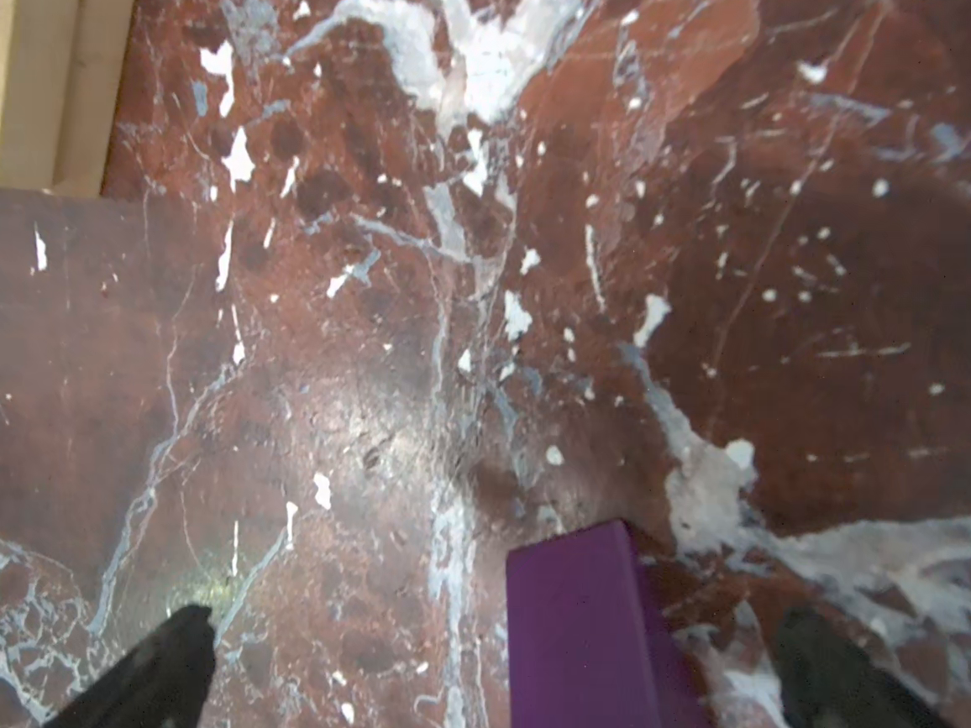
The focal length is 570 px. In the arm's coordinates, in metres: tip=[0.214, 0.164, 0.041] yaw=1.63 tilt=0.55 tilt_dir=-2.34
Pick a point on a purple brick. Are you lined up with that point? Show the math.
Purple brick: at (595, 664)
Going straight down, the gripper lands at: (537, 545)
Error right in the image ≈ 0.016 m
Error up in the image ≈ -0.012 m
Image right, in the arm's axes = (cos(yaw), sin(yaw)) = (cos(1.63), sin(1.63)) = (-0.059, 0.998)
Image up, in the arm's axes = (-sin(yaw), cos(yaw)) = (-0.998, -0.059)
Move = error right × image right + error up × image up = 0.016 × (-0.059, 0.998) + (-0.012) × (-0.998, -0.059) = (0.011, 0.017) m
Goal = tip + move = (0.214, 0.164) + (0.011, 0.017) = (0.225, 0.181) m
Length of the move = √(0.011² + 0.017²) = 0.02025 m
Lined up (within 0.02 m)? 0.02025 ≥ 0.02, so no
